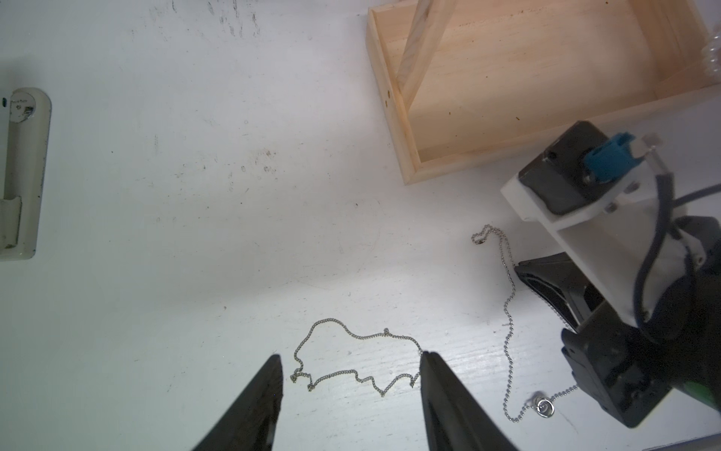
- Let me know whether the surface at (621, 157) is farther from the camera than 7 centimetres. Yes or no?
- yes
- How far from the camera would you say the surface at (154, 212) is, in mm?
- 237 millimetres
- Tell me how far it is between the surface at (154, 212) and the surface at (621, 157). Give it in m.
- 0.332 metres
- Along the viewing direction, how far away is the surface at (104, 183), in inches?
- 9.4 inches
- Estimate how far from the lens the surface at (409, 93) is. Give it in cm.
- 22.4 centimetres
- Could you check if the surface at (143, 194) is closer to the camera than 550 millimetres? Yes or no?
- yes
